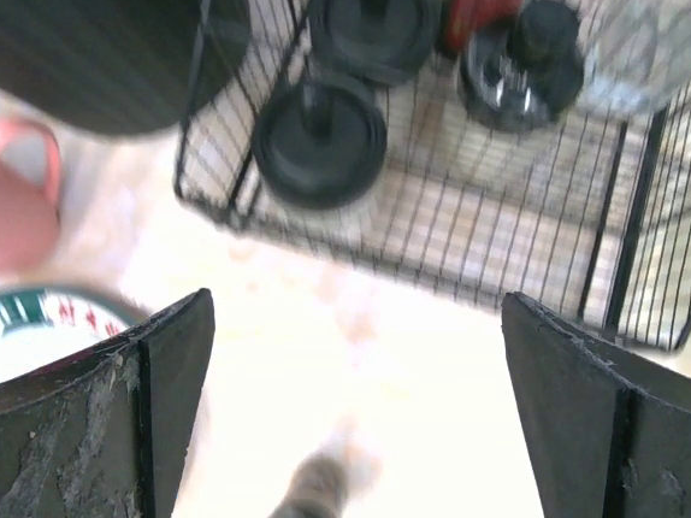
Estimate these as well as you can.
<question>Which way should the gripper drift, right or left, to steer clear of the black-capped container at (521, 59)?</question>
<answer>Left.</answer>
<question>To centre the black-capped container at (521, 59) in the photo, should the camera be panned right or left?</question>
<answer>Right.</answer>
